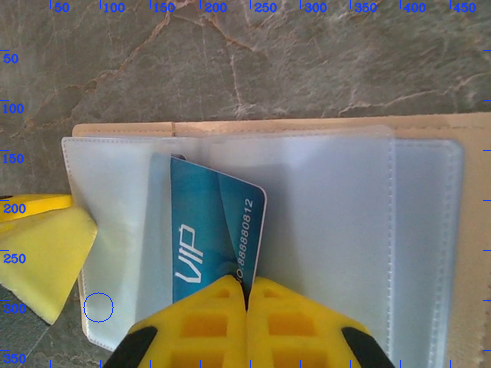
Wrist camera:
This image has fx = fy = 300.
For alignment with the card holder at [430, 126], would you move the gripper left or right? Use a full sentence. In this image, the card holder at [430, 126] sits on the gripper's right.
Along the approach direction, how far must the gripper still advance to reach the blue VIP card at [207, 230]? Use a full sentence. In the gripper's forward direction, the gap from the tips to the blue VIP card at [207, 230] measures 10 mm.
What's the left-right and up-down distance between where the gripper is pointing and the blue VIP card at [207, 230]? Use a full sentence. To aim the arm at the blue VIP card at [207, 230], jog it 13 mm left and 17 mm up.
